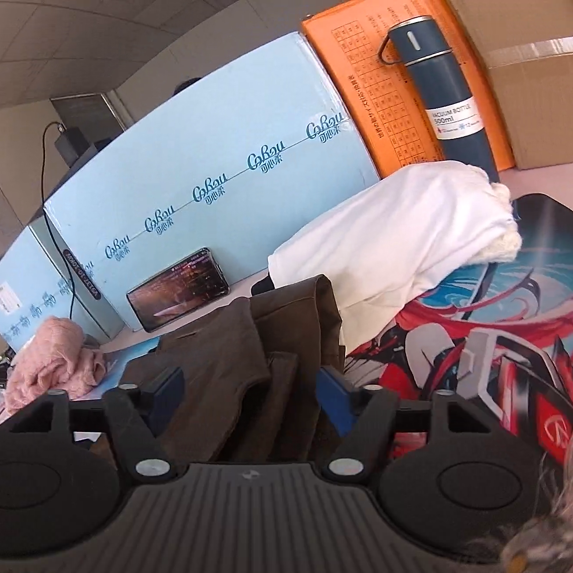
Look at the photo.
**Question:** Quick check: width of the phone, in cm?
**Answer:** Somewhere near 7.4 cm.

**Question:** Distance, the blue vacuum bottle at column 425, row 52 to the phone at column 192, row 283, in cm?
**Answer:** About 43.8 cm apart.

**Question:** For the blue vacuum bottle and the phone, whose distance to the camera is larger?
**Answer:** The phone sits farther back.

